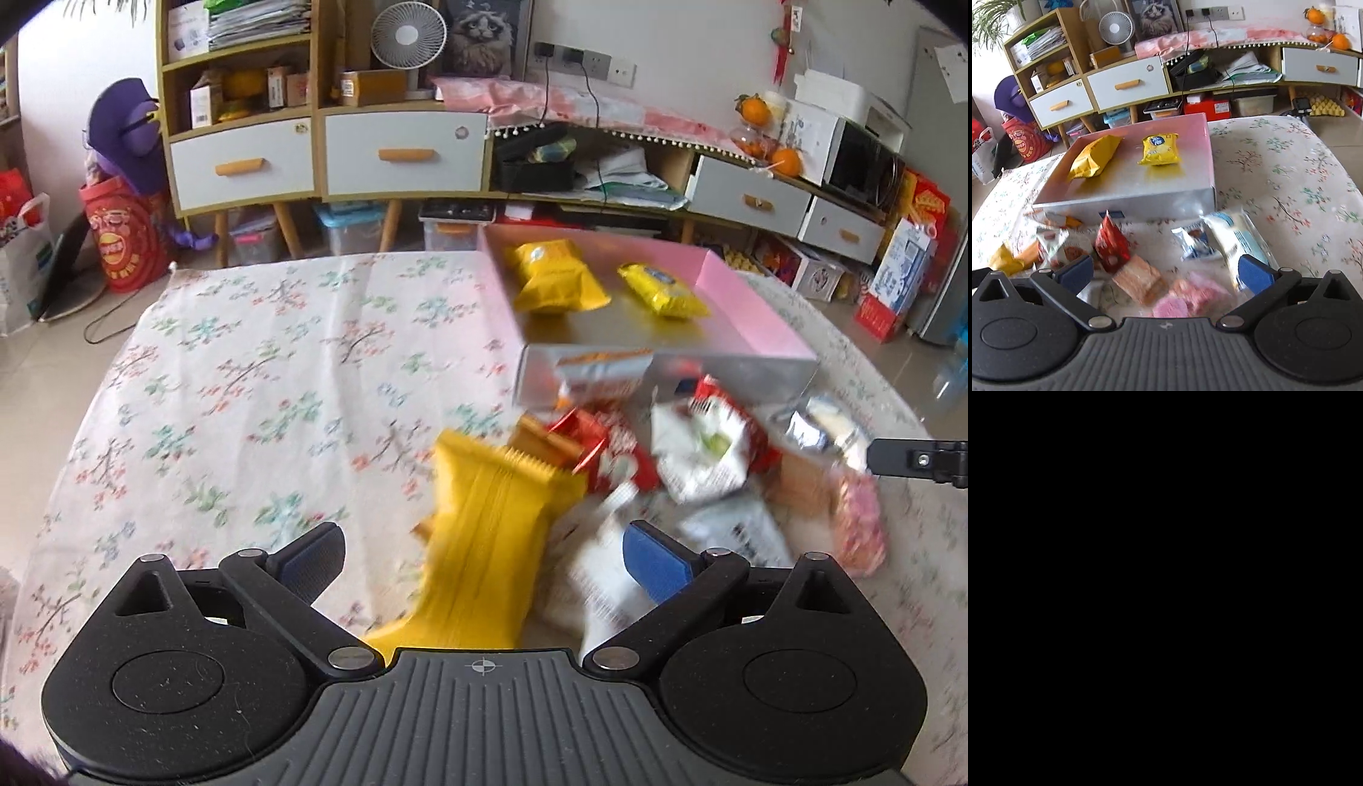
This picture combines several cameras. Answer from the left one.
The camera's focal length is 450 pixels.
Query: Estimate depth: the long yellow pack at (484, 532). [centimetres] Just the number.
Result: 16.8
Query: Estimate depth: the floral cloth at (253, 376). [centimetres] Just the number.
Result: 28.9
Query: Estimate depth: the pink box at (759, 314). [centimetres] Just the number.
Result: 35.6
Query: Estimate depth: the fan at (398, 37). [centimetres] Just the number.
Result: 76.1
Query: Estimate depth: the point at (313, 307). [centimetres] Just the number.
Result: 35.4
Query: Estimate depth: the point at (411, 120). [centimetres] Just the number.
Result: 82.9
